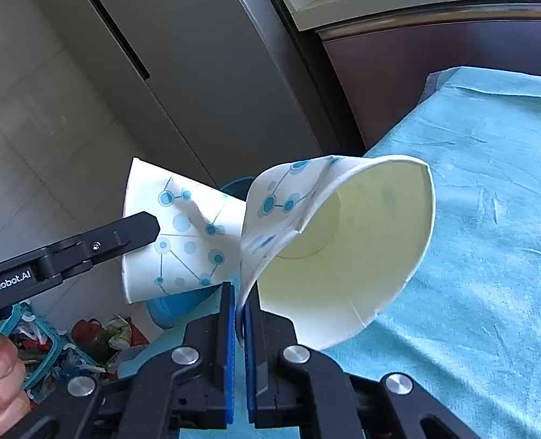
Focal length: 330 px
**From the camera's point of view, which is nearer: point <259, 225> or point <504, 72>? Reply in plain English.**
Between point <259, 225> and point <504, 72>, the lens is nearest to point <259, 225>.

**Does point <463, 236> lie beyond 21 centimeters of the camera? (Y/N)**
N

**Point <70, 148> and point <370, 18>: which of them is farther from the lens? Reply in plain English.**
Of point <70, 148> and point <370, 18>, the one sitting further away is point <70, 148>.

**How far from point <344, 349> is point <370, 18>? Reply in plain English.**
The real-world distance between point <370, 18> and point <344, 349> is approximately 53.6 centimeters.

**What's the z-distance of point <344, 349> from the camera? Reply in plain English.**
Judging by eye, point <344, 349> is 15.8 centimeters from the camera.

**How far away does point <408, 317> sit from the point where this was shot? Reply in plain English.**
The scene depth at point <408, 317> is 15.4 centimeters.

